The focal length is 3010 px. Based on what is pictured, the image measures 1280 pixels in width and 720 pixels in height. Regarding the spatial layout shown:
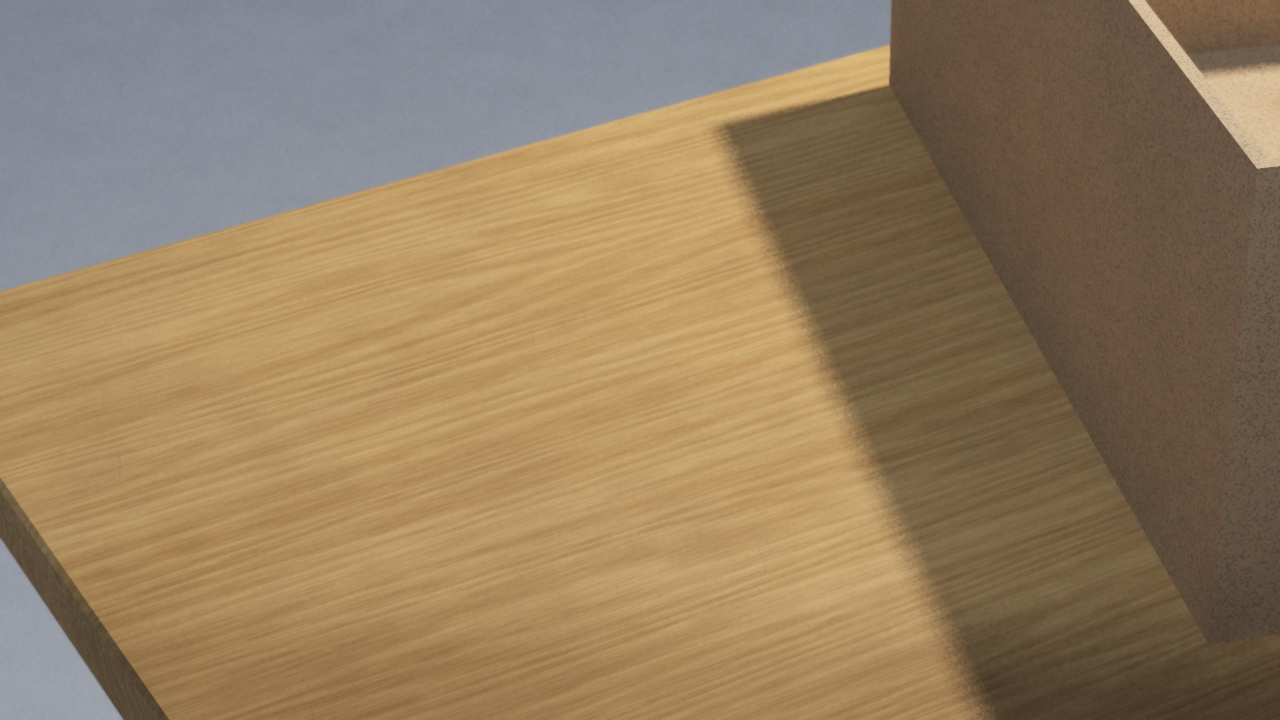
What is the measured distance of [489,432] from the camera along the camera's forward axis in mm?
1059

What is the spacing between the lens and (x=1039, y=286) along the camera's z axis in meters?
1.09

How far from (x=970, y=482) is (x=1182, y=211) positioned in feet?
0.47

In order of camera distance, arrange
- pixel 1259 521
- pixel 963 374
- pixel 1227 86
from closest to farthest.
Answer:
pixel 1259 521, pixel 963 374, pixel 1227 86

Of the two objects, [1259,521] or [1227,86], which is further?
[1227,86]

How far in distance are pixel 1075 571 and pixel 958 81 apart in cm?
25.9

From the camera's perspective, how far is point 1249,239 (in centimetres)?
87.0

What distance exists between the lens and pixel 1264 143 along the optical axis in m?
1.23

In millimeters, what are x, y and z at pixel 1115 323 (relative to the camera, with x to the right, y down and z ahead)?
(159, -12, 1006)

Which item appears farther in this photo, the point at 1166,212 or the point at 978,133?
the point at 978,133

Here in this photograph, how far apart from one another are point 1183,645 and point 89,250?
5.489 feet

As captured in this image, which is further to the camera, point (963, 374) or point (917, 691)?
point (963, 374)

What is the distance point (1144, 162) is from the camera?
3.139ft

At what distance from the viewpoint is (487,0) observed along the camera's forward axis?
2.89 metres

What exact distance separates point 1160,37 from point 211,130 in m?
1.82

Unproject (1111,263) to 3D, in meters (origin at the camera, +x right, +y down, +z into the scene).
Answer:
(0.157, -0.032, 1.003)

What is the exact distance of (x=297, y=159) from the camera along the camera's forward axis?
261.7 cm

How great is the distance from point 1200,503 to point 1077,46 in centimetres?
16.9

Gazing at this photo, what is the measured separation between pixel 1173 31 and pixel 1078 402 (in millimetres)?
288

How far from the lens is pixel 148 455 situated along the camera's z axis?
105.0 cm

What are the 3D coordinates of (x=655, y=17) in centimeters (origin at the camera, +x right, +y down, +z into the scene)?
(1.5, -32.4, 284.7)

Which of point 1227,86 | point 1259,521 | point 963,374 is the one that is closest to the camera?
point 1259,521

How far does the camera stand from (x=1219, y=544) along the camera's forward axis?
3.042 ft
